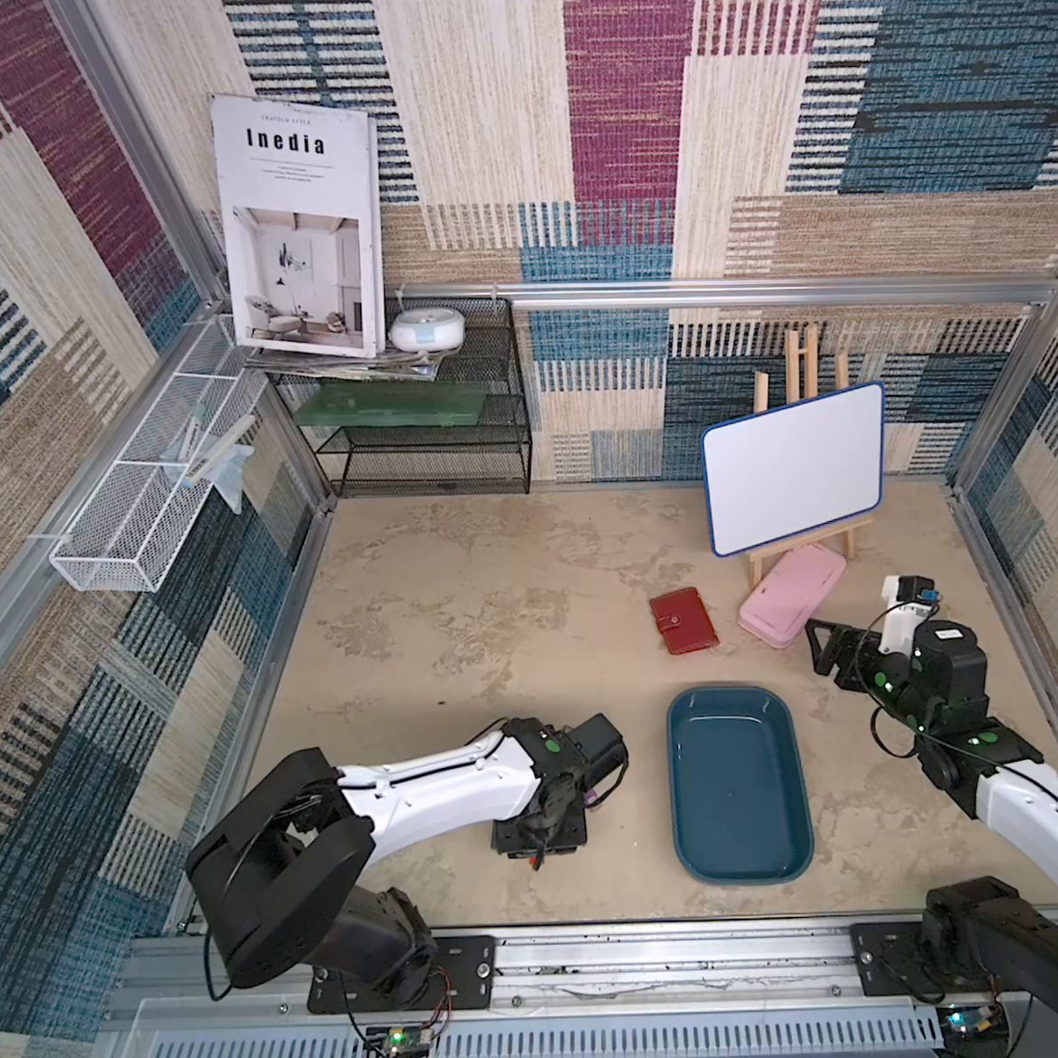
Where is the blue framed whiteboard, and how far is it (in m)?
(808, 467), 0.954 m
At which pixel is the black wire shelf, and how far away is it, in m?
(489, 458), 1.216 m
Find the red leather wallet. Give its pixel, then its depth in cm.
(687, 624), 103.1 cm
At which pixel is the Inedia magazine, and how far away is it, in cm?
(307, 272), 81.0 cm
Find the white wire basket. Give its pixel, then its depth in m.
(128, 534), 0.718 m
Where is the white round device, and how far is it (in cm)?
(413, 330), 86.9 cm
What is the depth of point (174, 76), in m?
0.753
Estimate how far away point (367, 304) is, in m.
0.829
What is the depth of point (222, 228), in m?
0.792
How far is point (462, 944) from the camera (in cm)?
76.4
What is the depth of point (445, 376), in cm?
86.9
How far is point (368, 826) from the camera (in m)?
0.454
